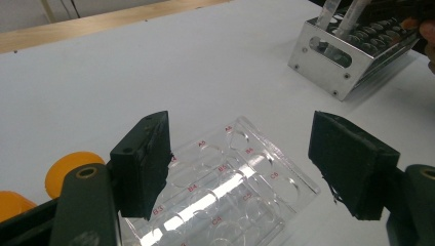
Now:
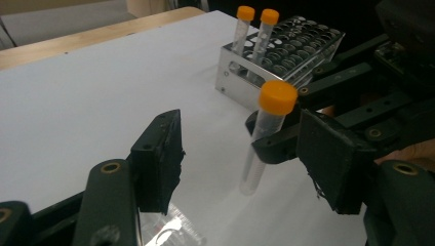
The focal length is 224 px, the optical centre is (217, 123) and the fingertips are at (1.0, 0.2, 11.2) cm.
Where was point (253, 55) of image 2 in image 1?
[339, 32]
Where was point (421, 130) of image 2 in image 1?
out of view
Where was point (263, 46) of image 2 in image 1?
[351, 23]
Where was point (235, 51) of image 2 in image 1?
[319, 26]
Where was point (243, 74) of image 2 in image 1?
[323, 51]
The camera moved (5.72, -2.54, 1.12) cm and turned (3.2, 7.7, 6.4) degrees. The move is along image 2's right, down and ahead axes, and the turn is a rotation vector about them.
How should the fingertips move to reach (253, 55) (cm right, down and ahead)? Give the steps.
Match in image 1: (339, 32)
Lens distortion: small
Corrected for the turn = (339, 32) rotated by (-3.2, -7.7, -6.4) degrees = (291, 41)
Shift in x = 291 - 253 = 38 px
Pixels from centre = 291 - 217 = 74 px
Depth = (focal length * move right - pixels from centre * move ahead) / shift = (224 * 5.72 - 74 * 1.12) / 38 = (1281.28 - 82.88) / 38 = 1198.4 / 38 = 31.5 cm
Right of the camera ~ 5.2 cm
Down from the camera ~ -9.5 cm
From the fingertips = (right, down, depth) - fingertips = (5.2, -9.5, 31.5) - (1.0, 0.2, 11.2) = (4.2, -9.7, 20.3) cm
If I closed now, would that point be between the fingertips? no
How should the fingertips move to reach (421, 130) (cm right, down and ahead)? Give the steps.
Match in image 1: out of view, so can't triangulate
Estimated depth ~ 11.8 cm
Right of the camera ~ 10.9 cm
Down from the camera ~ 0.4 cm
From the fingertips = (right, down, depth) - fingertips = (10.9, 0.4, 11.8) - (1.0, 0.2, 11.2) = (9.9, 0.2, 0.6) cm
If I closed now, would that point be between the fingertips? no
